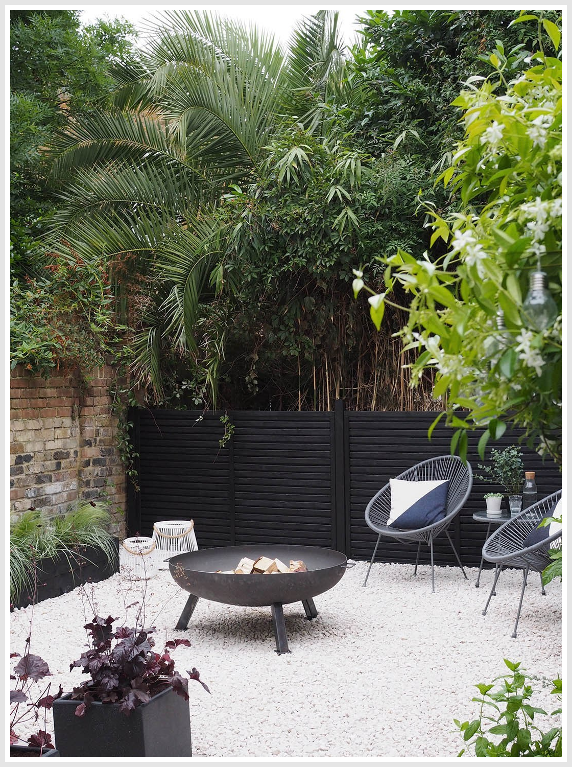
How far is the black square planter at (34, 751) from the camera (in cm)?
210.5
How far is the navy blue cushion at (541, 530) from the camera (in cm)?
478.9
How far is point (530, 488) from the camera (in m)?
5.566
